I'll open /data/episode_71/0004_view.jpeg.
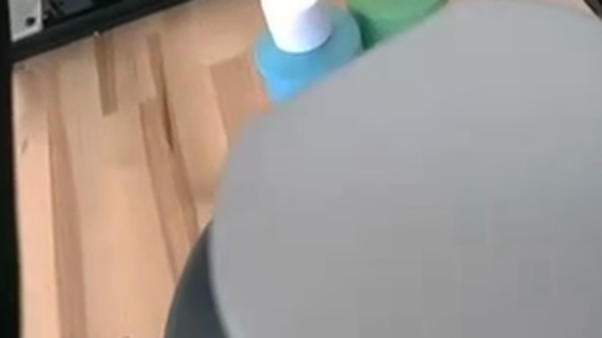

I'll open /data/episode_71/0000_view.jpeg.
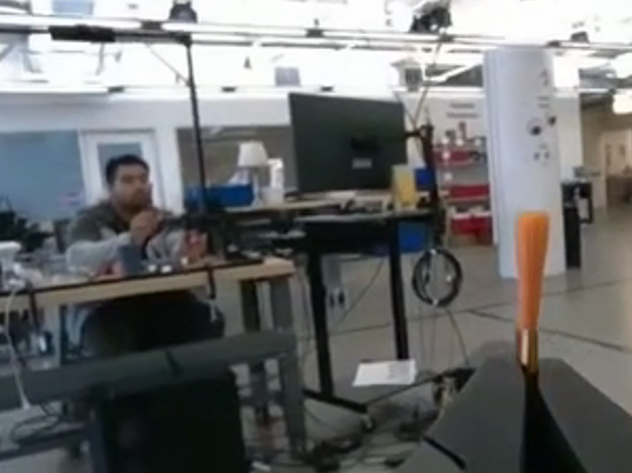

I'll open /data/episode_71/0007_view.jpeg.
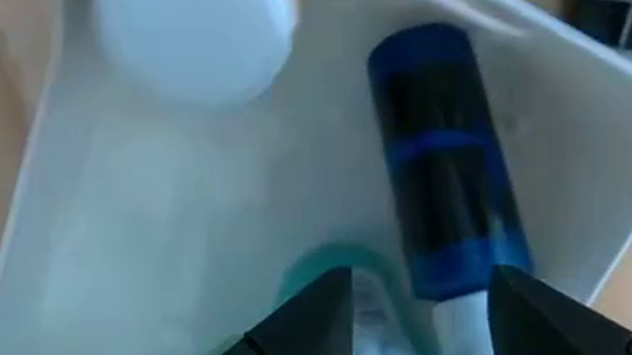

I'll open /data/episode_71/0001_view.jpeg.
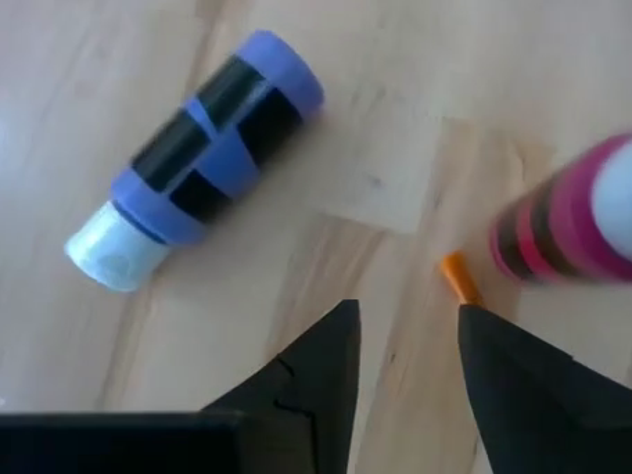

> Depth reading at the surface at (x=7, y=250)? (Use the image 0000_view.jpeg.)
Around 2623 millimetres
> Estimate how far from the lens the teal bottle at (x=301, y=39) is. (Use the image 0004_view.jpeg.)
Around 282 millimetres
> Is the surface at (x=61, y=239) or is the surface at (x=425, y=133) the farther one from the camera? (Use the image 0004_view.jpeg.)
The surface at (x=61, y=239)
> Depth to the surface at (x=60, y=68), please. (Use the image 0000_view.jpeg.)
Around 5502 millimetres
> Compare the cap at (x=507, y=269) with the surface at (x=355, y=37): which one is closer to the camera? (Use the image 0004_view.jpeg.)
The cap at (x=507, y=269)
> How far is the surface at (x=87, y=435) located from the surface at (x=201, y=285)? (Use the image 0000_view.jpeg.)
Around 629 millimetres
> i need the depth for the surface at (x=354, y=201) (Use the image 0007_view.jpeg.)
Around 202 millimetres
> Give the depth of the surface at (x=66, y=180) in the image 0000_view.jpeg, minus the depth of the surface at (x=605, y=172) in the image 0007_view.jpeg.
5484 millimetres
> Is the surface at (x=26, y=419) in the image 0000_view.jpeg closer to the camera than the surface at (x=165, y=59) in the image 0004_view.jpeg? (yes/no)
No
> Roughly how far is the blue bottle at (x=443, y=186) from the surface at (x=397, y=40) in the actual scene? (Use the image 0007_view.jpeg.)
Around 45 millimetres
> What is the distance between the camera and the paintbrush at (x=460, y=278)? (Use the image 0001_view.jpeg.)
Around 158 millimetres
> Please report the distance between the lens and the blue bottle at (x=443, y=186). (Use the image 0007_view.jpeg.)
Around 146 millimetres
